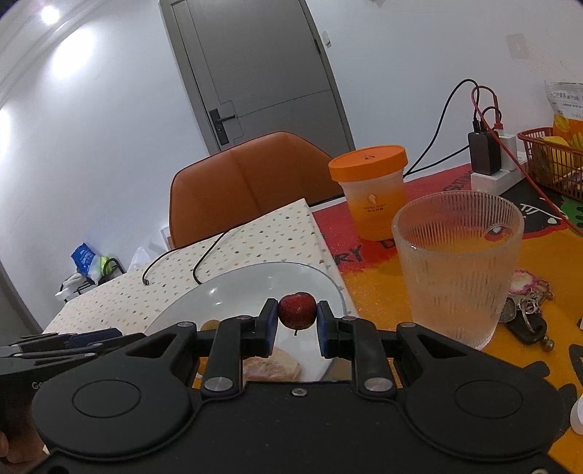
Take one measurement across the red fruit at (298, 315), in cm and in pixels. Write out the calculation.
True size ≈ 1.8 cm
Edge pixels: (293, 294), (302, 329)
Apparent size = √((302 - 293)² + (329 - 294)²) = 36 px
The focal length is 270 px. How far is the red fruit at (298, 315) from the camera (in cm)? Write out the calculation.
Depth = focal length × true size / apparent size = 270 × 1.8 / 36 = 13.5 cm
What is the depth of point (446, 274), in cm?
12.9
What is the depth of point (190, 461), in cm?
3.2
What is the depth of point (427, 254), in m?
0.13
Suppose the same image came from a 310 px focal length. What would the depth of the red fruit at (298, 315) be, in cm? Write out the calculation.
Depth = focal length × true size / apparent size = 310 × 1.8 / 36 = 15.5 cm
